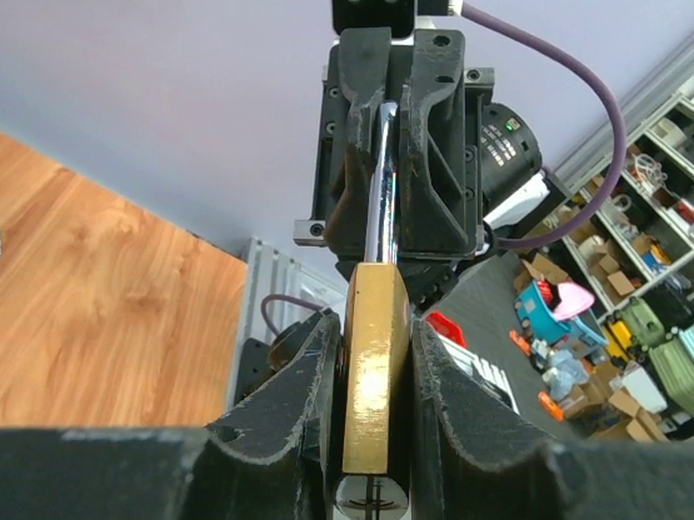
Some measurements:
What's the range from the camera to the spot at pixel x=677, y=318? Depth: 3.748 m.
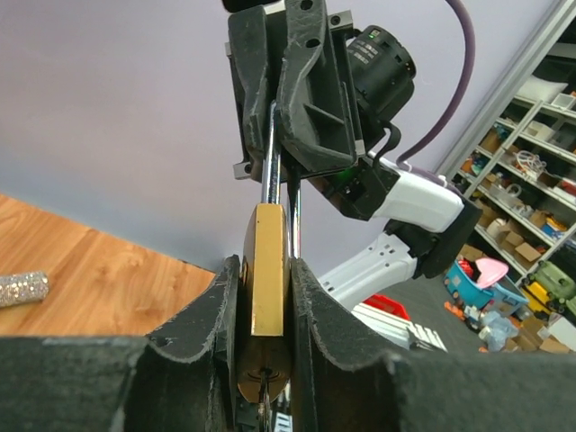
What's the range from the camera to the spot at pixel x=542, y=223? Depth: 4.067 m.
